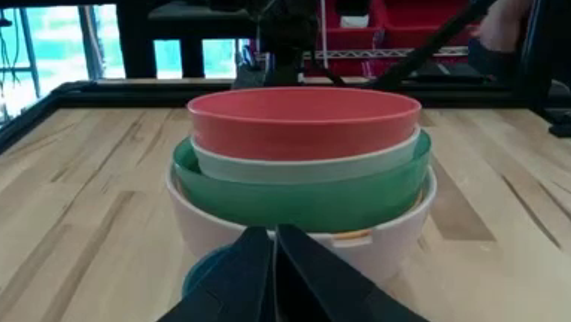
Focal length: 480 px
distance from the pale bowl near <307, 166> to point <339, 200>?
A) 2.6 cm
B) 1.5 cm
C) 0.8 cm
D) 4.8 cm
A
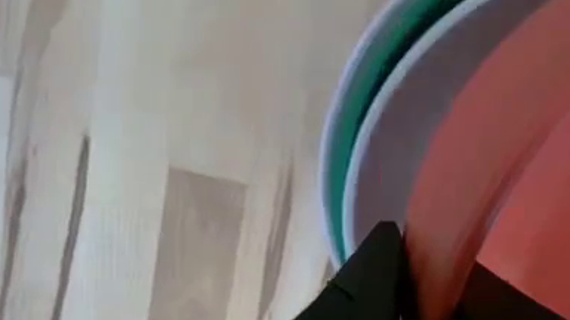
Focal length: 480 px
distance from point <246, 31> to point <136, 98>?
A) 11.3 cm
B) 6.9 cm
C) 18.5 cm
B
